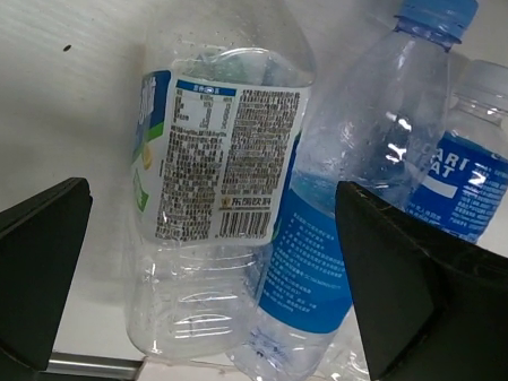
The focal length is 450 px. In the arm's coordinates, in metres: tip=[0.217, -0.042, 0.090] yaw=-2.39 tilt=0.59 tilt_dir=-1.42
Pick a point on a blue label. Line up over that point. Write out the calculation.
Blue label: pixel (306, 294)
Spot straight below the gripper: (193, 165)
Offset right in the picture ≈ 0.057 m
Offset up in the picture ≈ -0.085 m
Picture right, in the arm's axes = (cos(yaw), sin(yaw)) = (cos(-2.39), sin(-2.39)) = (-0.731, -0.683)
Picture up, in the arm's axes = (-sin(yaw), cos(yaw)) = (0.683, -0.731)
Move = offset right × picture right + offset up × picture up = 0.057 × (-0.731, -0.683) + (-0.085) × (0.683, -0.731) = (-0.100, 0.023) m
New position = tip + move = (0.217, -0.042) + (-0.100, 0.023) = (0.117, -0.019) m
Length of the move = √((-0.100)² + 0.023²) = 0.103 m
Lined up before the move (within 0.02 m)? 0.103 ≥ 0.02, so no
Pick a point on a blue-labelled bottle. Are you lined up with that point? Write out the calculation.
Blue-labelled bottle: pixel (468, 178)
Spot straight below the gripper: (193, 165)
Offset right in the picture ≈ 0.149 m
Offset up in the picture ≈ -0.035 m
Picture right, in the arm's axes = (cos(yaw), sin(yaw)) = (cos(-2.39), sin(-2.39)) = (-0.731, -0.683)
Picture up, in the arm's axes = (-sin(yaw), cos(yaw)) = (0.683, -0.731)
Move = offset right × picture right + offset up × picture up = 0.149 × (-0.731, -0.683) + (-0.035) × (0.683, -0.731) = (-0.133, -0.076) m
New position = tip + move = (0.217, -0.042) + (-0.133, -0.076) = (0.084, -0.118) m
Length of the move = √((-0.133)² + (-0.076)²) = 0.153 m
Lined up (within 0.02 m)? 0.153 ≥ 0.02, so no
